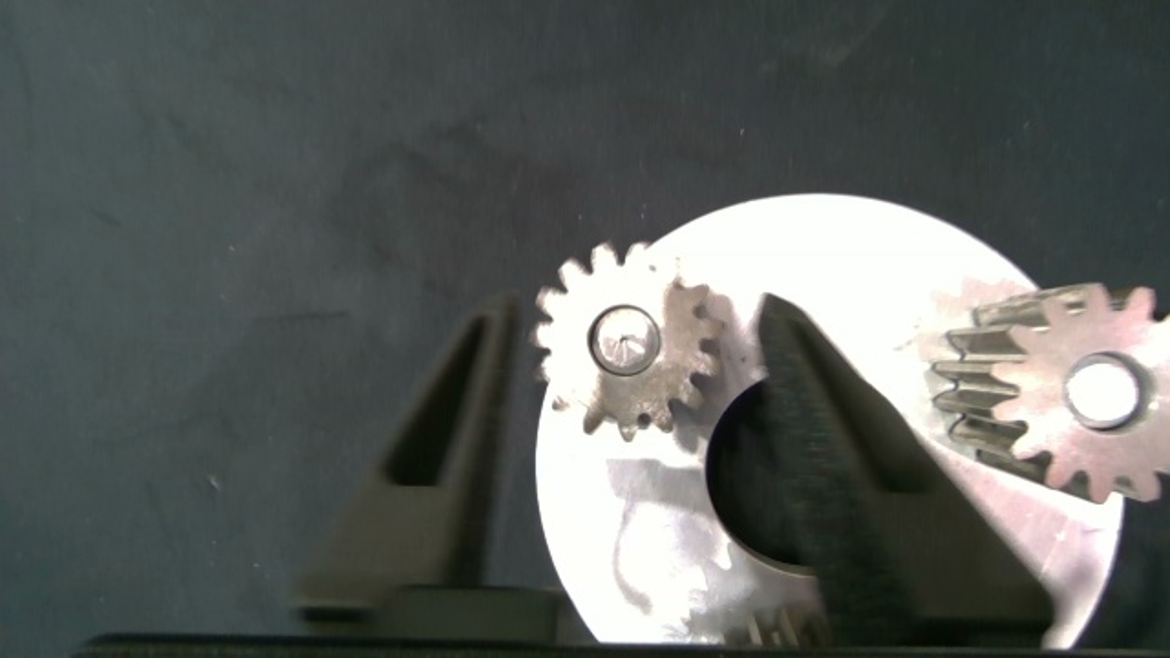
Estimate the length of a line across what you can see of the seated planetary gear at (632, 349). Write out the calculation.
True size ~ 3.6 cm
Opposite edges: (559, 290), (699, 402)
Size in the image = sqrt((699 - 559)**2 + (402 - 290)**2) = 179 px
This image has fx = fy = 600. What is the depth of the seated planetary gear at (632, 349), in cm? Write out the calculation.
Depth = focal length * true size / size in the image = 600 * 3.6 / 179 = 12.1 cm
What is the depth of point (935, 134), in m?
0.148
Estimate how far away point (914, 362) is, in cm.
13.9
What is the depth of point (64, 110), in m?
0.183
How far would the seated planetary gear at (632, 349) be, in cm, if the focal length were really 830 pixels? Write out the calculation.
Depth = focal length * true size / size in the image = 830 * 3.6 / 179 = 16.7 cm
